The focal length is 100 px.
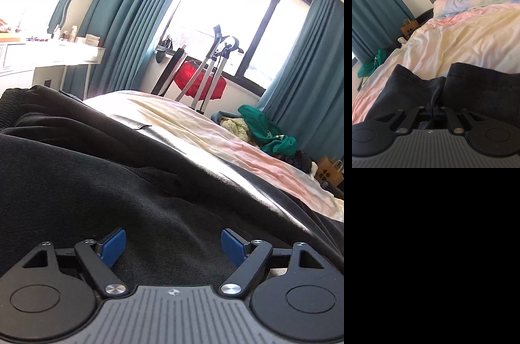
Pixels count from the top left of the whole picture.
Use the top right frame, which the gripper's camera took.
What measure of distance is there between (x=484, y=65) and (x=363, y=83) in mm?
1406

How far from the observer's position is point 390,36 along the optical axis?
1.349 metres

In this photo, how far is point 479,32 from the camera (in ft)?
0.766

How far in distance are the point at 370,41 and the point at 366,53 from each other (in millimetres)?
197

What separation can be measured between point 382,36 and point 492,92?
167.7 centimetres

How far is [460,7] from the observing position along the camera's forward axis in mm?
501

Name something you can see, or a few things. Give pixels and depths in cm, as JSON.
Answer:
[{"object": "pastel bed", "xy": [468, 42], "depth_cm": 23.8}, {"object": "paper bag", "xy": [408, 29], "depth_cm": 129.4}, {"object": "curtain", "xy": [364, 25], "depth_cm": 99.8}, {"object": "trousers", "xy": [481, 88], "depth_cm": 11.8}]

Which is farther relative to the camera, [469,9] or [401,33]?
[401,33]

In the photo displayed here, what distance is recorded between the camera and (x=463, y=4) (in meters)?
0.479

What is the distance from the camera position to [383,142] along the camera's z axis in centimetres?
4.2

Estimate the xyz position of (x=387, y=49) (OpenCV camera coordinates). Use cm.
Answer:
(-62.6, -45.0, 107.3)

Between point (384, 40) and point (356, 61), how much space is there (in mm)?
589

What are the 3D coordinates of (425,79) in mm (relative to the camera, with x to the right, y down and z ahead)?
(-24, -11, 229)

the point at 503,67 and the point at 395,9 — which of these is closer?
the point at 503,67

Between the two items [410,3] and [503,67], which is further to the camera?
[410,3]

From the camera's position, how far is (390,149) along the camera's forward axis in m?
0.038

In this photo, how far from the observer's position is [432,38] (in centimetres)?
37.2

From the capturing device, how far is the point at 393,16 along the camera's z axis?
1.284 m
